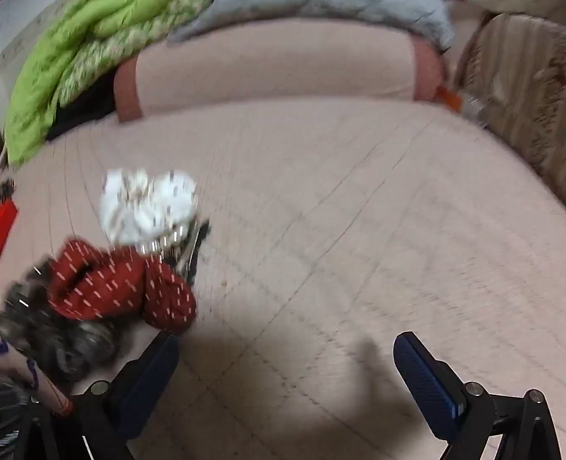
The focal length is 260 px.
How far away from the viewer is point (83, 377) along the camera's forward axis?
0.109 meters

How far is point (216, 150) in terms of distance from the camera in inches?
11.82

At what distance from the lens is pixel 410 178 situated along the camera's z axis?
0.789 ft

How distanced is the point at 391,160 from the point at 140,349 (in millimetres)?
296

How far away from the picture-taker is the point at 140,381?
0.063 metres

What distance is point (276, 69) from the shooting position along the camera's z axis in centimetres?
45.7

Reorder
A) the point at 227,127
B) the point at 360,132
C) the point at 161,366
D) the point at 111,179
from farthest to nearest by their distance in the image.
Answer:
the point at 227,127
the point at 360,132
the point at 111,179
the point at 161,366

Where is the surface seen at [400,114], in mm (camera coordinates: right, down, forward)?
(207, -212, 394)

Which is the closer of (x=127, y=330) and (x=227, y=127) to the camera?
(x=127, y=330)

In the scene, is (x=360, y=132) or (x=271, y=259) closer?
(x=271, y=259)

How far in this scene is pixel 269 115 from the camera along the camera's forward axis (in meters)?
0.383

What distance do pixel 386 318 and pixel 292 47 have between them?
0.525m

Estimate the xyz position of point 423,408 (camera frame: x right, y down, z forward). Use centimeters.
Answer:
(5.1, 6.2, 6.5)

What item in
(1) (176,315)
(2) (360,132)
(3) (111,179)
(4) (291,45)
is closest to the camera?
(1) (176,315)

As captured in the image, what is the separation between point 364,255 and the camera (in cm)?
17.3

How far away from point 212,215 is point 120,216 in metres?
0.079

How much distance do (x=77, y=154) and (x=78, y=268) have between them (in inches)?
18.90

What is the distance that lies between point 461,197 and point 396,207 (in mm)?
87

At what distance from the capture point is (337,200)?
219 mm

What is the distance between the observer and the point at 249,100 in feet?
1.623

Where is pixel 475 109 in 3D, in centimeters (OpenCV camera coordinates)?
(40.6, -27.5, 39.1)

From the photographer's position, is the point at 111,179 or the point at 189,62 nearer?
the point at 111,179

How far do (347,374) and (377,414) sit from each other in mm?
28
